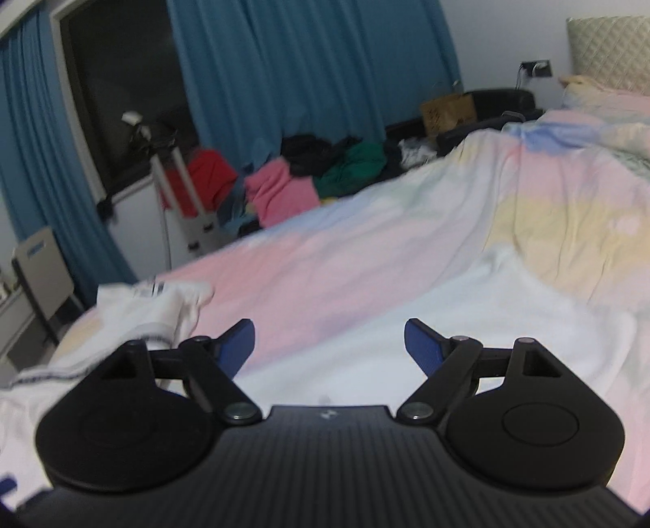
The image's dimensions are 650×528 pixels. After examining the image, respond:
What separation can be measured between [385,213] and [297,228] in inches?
6.63

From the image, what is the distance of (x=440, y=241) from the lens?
0.412 metres

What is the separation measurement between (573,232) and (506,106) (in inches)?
45.82

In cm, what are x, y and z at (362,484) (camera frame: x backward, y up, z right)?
(-4.0, -3.8, 0.5)

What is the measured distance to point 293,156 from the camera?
139.3 cm

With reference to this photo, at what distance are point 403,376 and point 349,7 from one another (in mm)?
1718

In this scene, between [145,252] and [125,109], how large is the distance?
916 mm

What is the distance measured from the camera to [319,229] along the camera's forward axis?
0.540m

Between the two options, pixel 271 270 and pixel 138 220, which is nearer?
pixel 271 270

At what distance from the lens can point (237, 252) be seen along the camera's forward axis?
0.566m

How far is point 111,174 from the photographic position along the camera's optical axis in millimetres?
1481

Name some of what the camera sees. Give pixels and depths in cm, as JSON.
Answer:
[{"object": "white leg", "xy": [508, 301], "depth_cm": 27.4}, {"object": "bed cover", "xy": [345, 260], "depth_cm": 42.6}]

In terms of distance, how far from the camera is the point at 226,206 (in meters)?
1.375

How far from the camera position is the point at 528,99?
104.3 centimetres

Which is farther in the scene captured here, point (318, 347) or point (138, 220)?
point (138, 220)

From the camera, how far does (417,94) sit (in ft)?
4.836

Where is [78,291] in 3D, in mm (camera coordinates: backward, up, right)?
(-1199, -188, -1368)

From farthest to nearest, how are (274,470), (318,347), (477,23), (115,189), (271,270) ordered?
(115,189) → (477,23) → (271,270) → (318,347) → (274,470)
